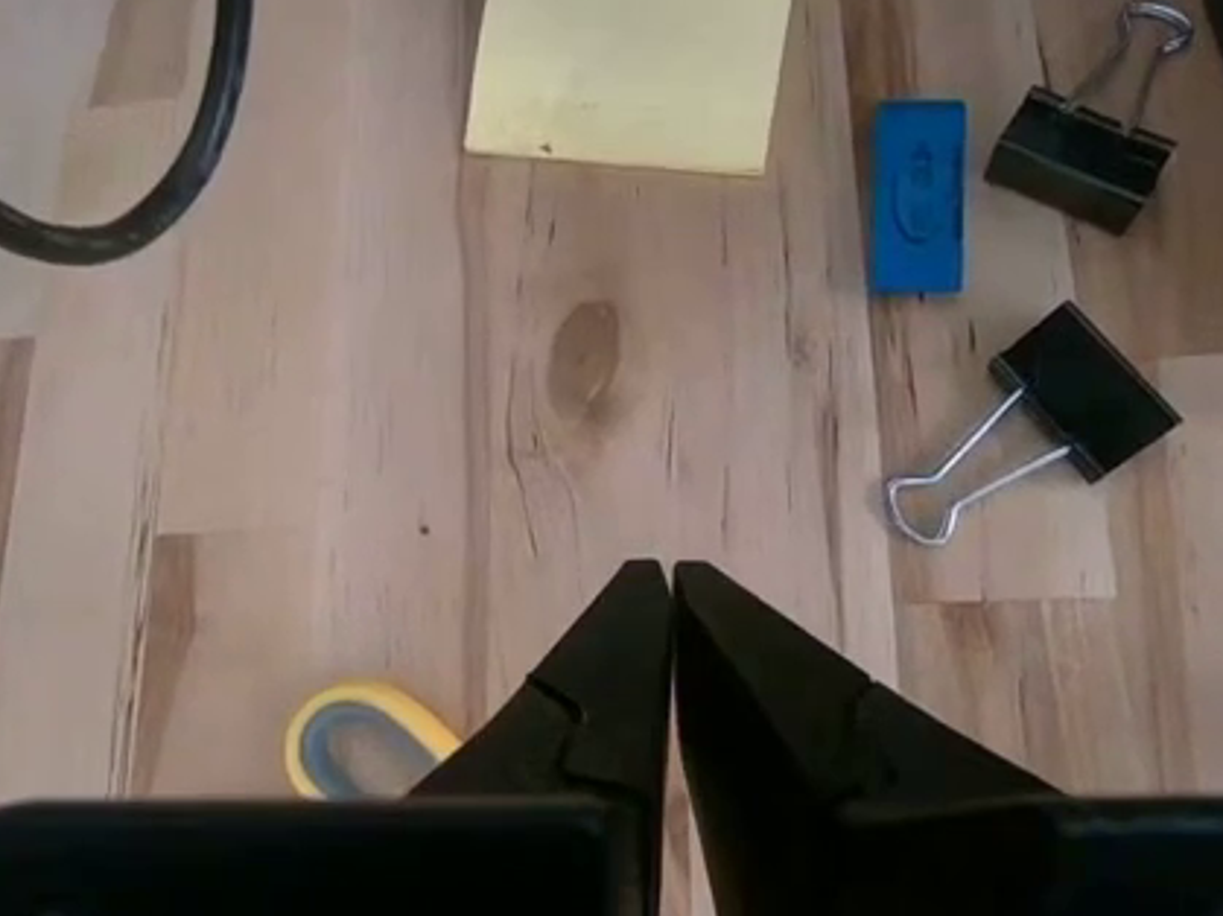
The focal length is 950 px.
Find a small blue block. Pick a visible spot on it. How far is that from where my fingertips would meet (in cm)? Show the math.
Where the fingertips would meet: at (678, 596), depth ≈ 10.9 cm
Small blue block: at (917, 135), depth ≈ 21.4 cm
Forward = object depth - fingertip depth = 21.4 - 10.9 = 10.5 cm
Right of the fingertips ≈ 6.5 cm
Down from the fingertips ≈ -8.7 cm
Total distance = sqrt(forward^2 + right^2 + down^2) = sqrt(10.5^2 + 6.5^2 + (-8.7)^2) = 15.1 cm
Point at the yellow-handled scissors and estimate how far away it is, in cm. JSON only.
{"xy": [354, 707], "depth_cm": 20.6}
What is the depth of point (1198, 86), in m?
0.209
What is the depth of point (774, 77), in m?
0.228
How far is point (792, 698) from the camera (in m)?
0.070
